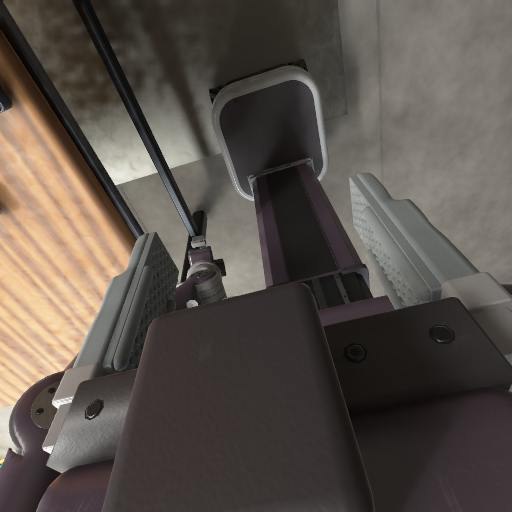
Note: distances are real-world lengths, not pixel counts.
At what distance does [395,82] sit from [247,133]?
0.691m

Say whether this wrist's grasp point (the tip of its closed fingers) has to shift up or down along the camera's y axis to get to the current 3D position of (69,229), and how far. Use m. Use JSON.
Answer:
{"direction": "up", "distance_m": 0.043}

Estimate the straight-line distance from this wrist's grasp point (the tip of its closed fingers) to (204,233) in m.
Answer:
1.360

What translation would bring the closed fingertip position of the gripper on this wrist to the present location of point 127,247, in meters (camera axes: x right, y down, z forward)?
(-0.292, -0.005, 0.555)

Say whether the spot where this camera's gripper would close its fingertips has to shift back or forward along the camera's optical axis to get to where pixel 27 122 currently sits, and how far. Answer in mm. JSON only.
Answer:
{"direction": "forward", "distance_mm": 380}

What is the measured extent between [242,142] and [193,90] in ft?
1.091

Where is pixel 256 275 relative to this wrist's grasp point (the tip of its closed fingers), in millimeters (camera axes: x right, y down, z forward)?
(3, 134, 1768)

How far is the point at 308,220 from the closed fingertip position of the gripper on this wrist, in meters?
0.788

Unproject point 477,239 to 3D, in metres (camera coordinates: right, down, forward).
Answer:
(1.321, -0.098, 1.871)

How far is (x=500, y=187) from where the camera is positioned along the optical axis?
1.662 metres

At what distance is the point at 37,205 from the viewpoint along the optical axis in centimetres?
63.2

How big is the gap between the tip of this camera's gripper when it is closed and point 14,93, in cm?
58.4

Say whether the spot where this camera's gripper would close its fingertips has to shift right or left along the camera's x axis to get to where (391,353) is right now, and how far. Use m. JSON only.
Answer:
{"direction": "right", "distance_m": 0.027}

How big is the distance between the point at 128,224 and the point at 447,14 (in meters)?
1.396

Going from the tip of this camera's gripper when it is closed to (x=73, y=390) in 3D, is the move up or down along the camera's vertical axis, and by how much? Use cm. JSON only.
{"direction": "down", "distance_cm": 5.3}

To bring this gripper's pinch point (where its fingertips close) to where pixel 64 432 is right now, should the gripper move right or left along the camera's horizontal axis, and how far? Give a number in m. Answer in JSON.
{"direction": "left", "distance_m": 0.043}

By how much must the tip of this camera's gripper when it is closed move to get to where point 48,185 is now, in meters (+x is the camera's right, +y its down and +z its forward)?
(-0.403, -0.123, 0.451)

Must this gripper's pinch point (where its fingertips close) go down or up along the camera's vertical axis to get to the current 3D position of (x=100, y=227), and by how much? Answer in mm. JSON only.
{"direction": "up", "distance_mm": 47}

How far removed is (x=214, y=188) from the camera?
1.553 metres

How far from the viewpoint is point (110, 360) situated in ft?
0.320
